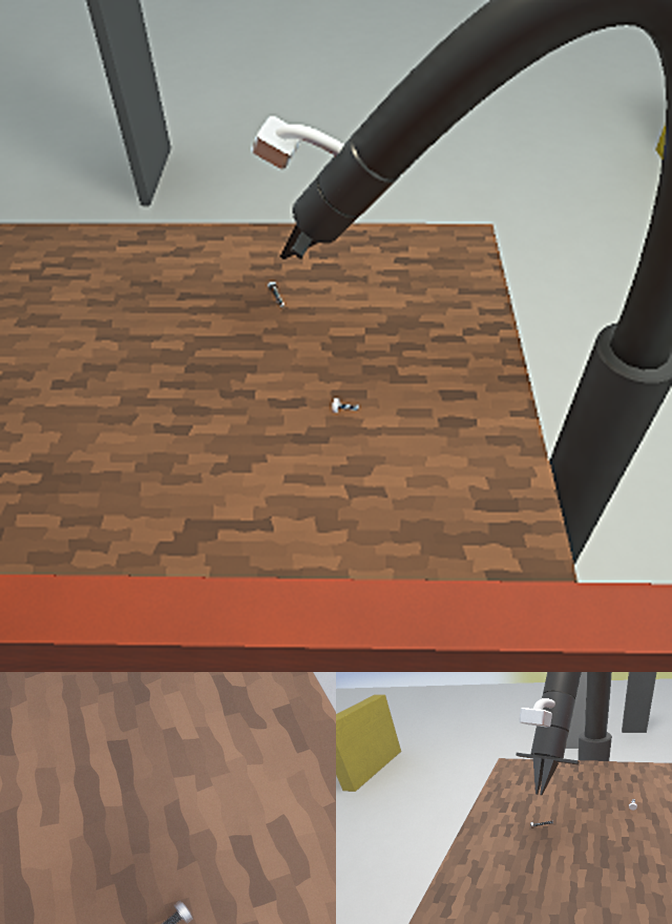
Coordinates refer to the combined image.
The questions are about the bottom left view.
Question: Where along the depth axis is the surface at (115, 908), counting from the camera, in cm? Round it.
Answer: 19 centimeters.

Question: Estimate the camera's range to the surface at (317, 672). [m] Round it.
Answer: 1.30 meters.

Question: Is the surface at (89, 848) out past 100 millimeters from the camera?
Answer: Yes.

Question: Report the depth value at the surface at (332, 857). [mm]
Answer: 194 millimeters.

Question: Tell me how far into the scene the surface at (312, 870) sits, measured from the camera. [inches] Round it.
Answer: 8 inches.

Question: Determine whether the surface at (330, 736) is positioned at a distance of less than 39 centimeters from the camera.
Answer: Yes.

